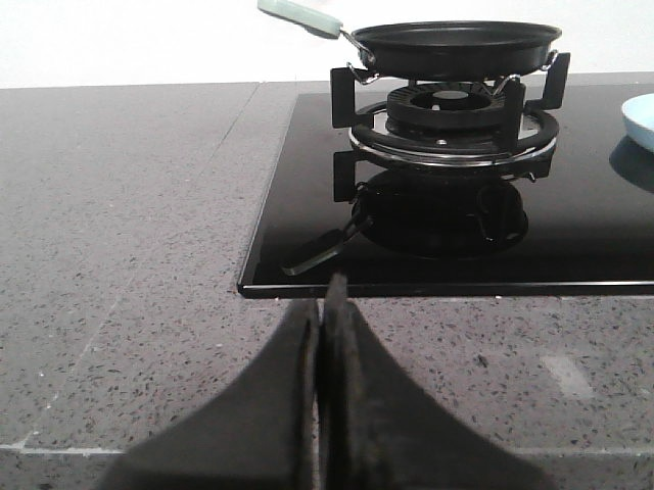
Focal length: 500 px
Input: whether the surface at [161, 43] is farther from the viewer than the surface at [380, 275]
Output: Yes.
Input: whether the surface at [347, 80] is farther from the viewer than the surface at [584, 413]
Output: Yes.
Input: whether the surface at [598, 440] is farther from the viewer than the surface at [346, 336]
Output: Yes.
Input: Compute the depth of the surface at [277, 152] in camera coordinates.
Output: Close to 44.0 cm.
